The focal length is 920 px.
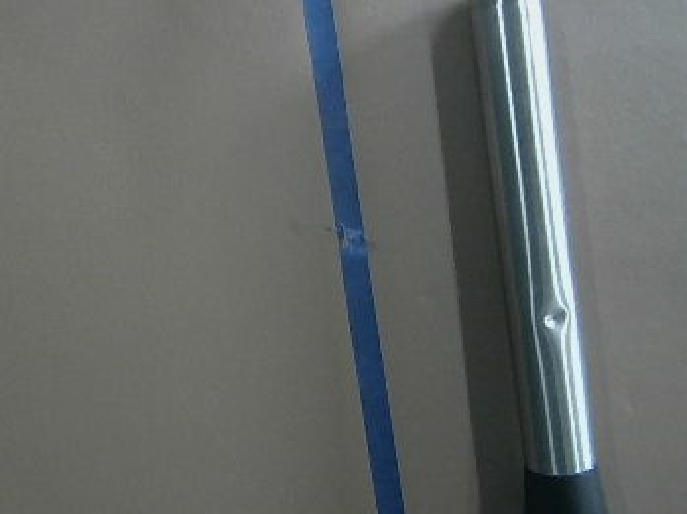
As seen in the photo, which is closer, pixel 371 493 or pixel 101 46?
pixel 101 46

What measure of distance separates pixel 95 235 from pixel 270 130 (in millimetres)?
72

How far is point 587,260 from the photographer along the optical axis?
341mm

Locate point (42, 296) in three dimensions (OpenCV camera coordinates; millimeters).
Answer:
(-106, 14, 319)

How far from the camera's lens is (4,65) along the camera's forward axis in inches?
11.93

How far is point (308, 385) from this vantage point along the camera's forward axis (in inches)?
13.24

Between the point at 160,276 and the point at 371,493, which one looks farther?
the point at 371,493

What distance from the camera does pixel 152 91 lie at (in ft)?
1.020

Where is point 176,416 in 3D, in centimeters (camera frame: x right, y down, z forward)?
(-6.0, 5.7, 33.2)

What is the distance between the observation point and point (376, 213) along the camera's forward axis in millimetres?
328

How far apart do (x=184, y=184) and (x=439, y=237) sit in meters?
0.093

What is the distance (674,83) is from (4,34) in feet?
0.775

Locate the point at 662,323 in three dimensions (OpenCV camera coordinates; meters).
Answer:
(0.116, 0.024, 0.349)

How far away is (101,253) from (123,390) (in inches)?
1.99

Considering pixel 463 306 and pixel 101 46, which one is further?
pixel 463 306

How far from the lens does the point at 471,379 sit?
0.343 metres

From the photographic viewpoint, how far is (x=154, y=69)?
31.0 cm

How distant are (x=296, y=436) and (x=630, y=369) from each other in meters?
0.125

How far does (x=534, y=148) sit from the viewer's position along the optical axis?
1.026 ft

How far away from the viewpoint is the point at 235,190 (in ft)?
1.052
